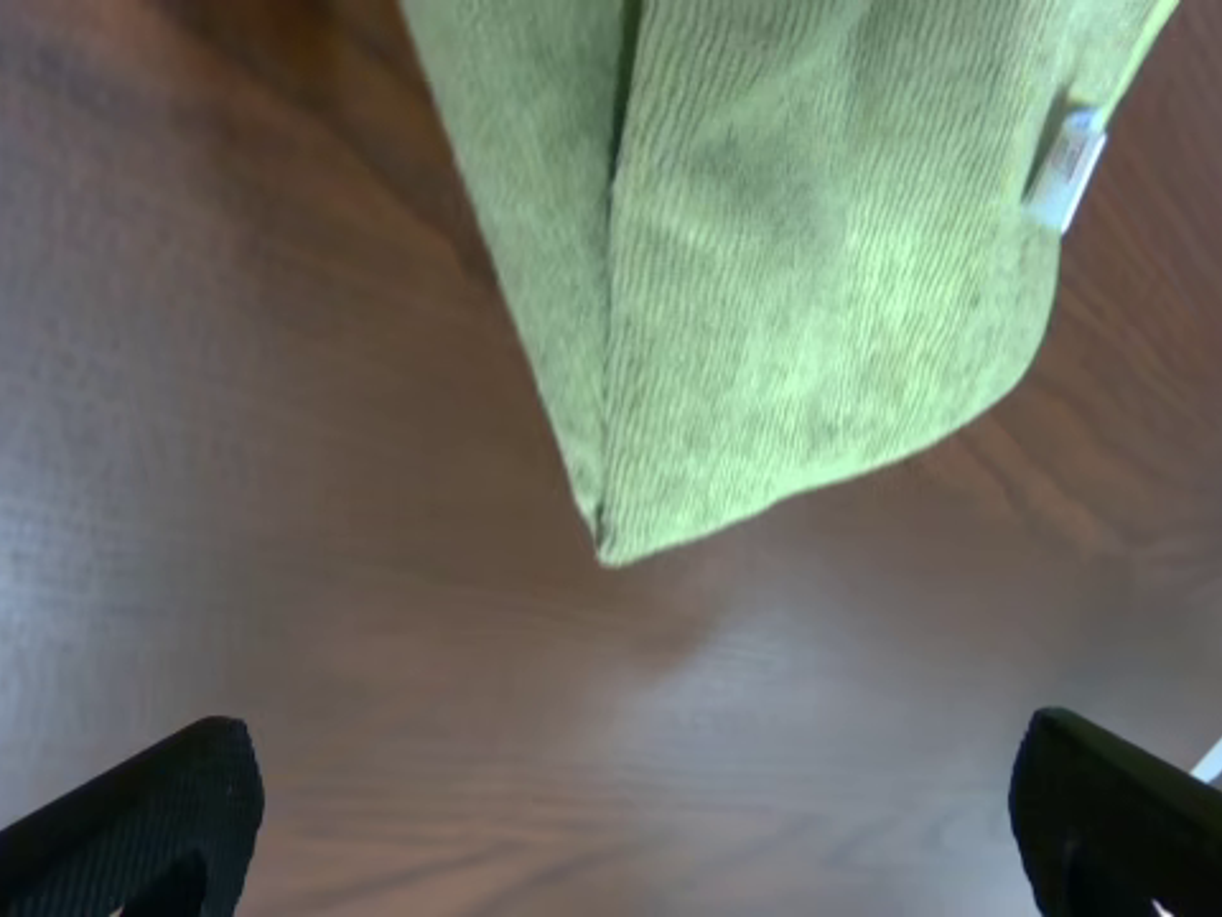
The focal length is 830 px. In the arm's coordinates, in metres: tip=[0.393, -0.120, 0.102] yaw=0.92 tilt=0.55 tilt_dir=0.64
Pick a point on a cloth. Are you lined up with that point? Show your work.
Cloth: pixel (747, 161)
Spot straight below the gripper: (353, 362)
Offset right in the picture ~ 0.068 m
Offset up in the picture ~ 0.042 m
Picture right, in the arm's axes = (cos(yaw), sin(yaw)) = (cos(0.92), sin(0.92)) = (0.606, 0.796)
Picture up, in the arm's axes = (-sin(yaw), cos(yaw)) = (-0.796, 0.606)
Move = offset right * picture right + offset up * picture up = 0.068 * (0.606, 0.796) + 0.042 * (-0.796, 0.606) = (0.008, 0.080) m
Goal = tip + move = (0.393, -0.120) + (0.008, 0.080) = (0.401, -0.040) m
Length of the move = sqrt(0.008**2 + 0.080**2) = 0.080 m
Lined up (within 0.02 m)? 0.080 >= 0.02, so no
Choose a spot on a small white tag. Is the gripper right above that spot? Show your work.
Small white tag: pixel (1080, 141)
Spot straight below the gripper: (353, 362)
Offset right in the picture ~ 0.155 m
Offset up in the picture ~ 0.039 m
Picture right, in the arm's axes = (cos(yaw), sin(yaw)) = (cos(0.92), sin(0.92)) = (0.606, 0.796)
Picture up, in the arm's axes = (-sin(yaw), cos(yaw)) = (-0.796, 0.606)
Move = offset right * picture right + offset up * picture up = 0.155 * (0.606, 0.796) + 0.039 * (-0.796, 0.606) = (0.063, 0.147) m
Goal = tip + move = (0.393, -0.120) + (0.063, 0.147) = (0.456, 0.027) m
Length of the move = sqrt(0.063**2 + 0.147**2) = 0.160 m
Lined up (within 0.02 m)? 0.160 >= 0.02, so no
